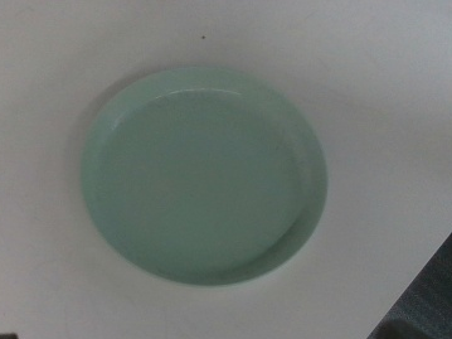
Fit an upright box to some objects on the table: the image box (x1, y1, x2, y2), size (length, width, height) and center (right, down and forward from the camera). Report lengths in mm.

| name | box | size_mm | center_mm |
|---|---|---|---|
| green plate | [81, 67, 326, 285] | [190, 180, 18] | [-17, -1, 448] |

